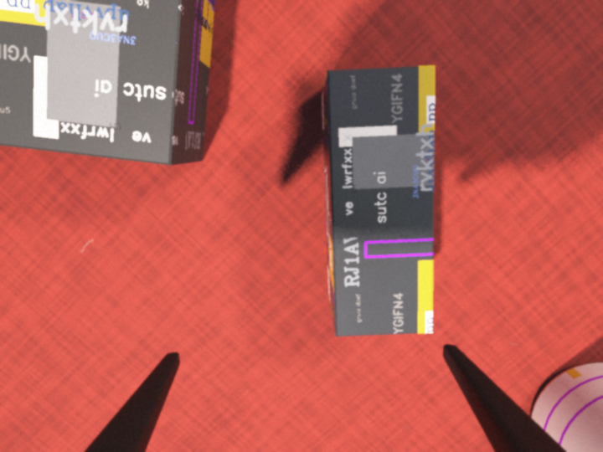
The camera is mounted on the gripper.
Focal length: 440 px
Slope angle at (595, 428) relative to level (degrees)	90°
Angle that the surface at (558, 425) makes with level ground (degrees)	90°
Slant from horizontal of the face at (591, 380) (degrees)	90°
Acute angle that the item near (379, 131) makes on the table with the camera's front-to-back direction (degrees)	4°
